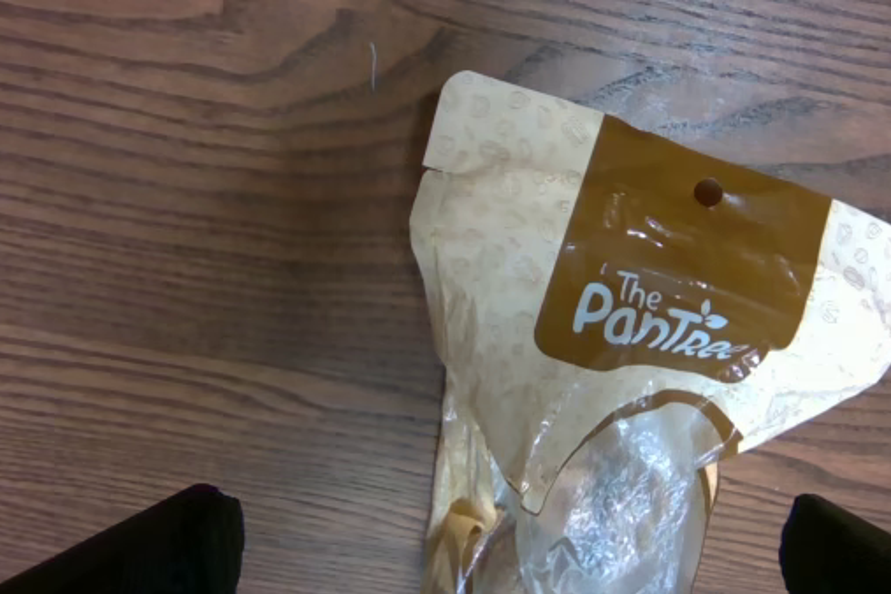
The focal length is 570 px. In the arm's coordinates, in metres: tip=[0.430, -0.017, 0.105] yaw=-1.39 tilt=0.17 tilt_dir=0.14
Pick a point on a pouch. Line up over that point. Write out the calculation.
Pouch: pixel (647, 334)
Going straight down, the gripper lands at: (501, 377)
Gap right in the image ≈ 0.037 m
Gap up in the image ≈ 0.014 m
Image right, in the arm's axes = (cos(yaw), sin(yaw)) = (cos(-1.39), sin(-1.39)) = (0.180, -0.984)
Image up, in the arm's axes = (-sin(yaw), cos(yaw)) = (0.984, 0.180)
Move = gap right × image right + gap up × image up = 0.037 × (0.180, -0.984) + 0.014 × (0.984, 0.180) = (0.020, -0.034) m
New position = tip + move = (0.430, -0.017) + (0.020, -0.034) = (0.450, -0.051) m
Distance to move = √(0.020² + (-0.034)²) = 0.039 m
Lined up to begin with (within 0.02 m)? 0.039 ≥ 0.02, so no
